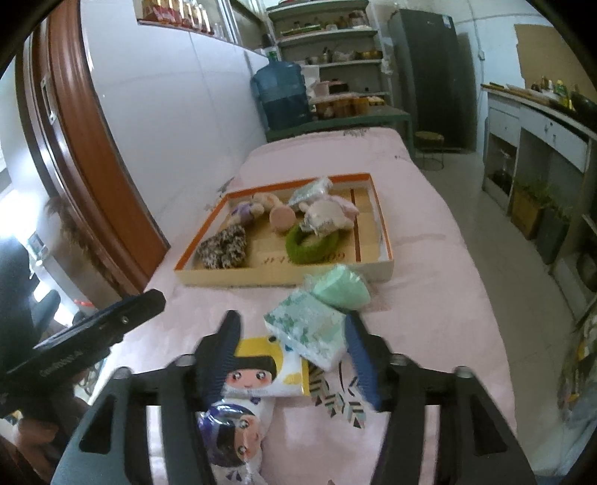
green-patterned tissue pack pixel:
(308,328)
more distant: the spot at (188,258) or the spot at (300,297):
spot at (188,258)
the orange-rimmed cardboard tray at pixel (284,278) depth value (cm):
27.5
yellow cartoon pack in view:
Yes.
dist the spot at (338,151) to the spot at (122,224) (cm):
57.7
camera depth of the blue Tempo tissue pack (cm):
No blue Tempo tissue pack visible.
